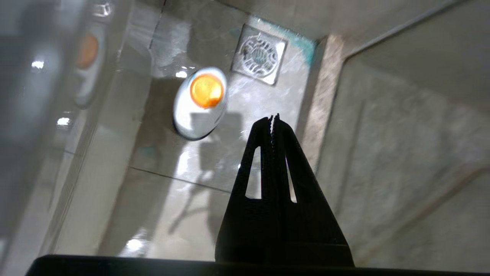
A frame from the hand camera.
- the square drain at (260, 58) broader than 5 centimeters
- yes
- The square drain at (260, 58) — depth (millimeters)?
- 533 millimeters, roughly.
